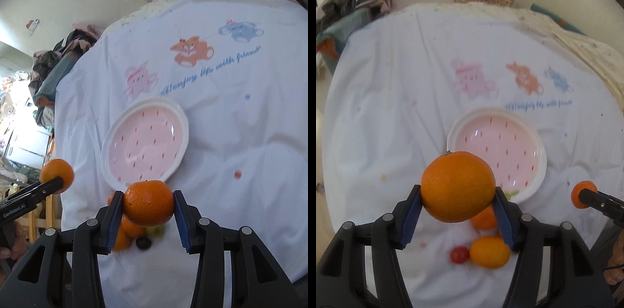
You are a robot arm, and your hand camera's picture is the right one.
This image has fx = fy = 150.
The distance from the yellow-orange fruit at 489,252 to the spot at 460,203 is 0.132 m.
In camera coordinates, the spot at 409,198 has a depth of 0.091 m.
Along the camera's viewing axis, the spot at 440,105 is 0.292 m out.
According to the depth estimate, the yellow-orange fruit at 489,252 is 0.167 m from the camera.
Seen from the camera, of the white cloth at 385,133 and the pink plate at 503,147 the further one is the pink plate.
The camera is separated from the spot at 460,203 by 0.093 m.
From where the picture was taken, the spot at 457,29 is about 0.434 m away.
